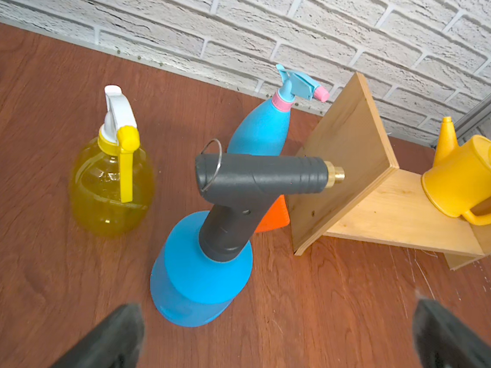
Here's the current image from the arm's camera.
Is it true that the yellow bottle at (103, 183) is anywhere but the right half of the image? yes
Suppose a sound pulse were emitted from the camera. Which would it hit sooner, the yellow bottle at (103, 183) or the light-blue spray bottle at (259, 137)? the yellow bottle
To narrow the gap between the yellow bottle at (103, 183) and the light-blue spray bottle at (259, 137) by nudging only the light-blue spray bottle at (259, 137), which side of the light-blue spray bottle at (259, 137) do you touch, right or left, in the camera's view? right
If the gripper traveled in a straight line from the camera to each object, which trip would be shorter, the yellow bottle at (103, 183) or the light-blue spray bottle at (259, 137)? the yellow bottle
